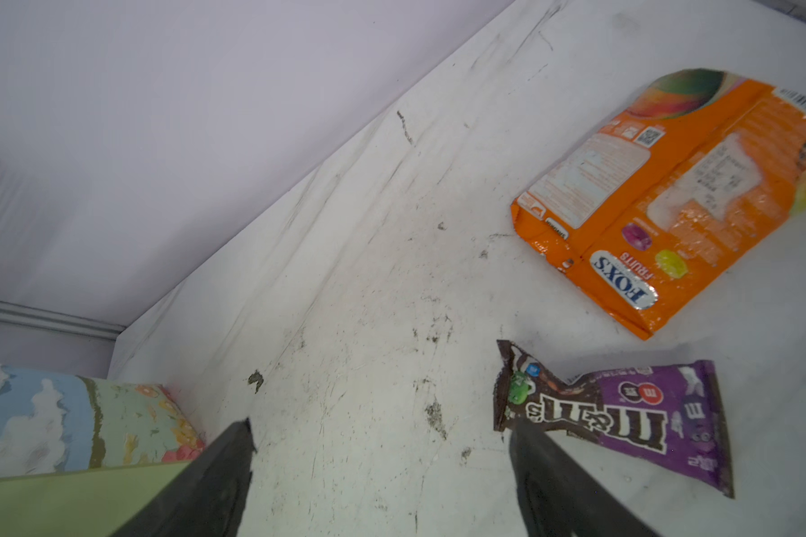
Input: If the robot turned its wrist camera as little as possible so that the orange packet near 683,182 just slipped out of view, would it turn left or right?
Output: left
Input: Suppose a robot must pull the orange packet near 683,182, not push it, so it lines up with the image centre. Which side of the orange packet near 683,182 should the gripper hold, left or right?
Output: left
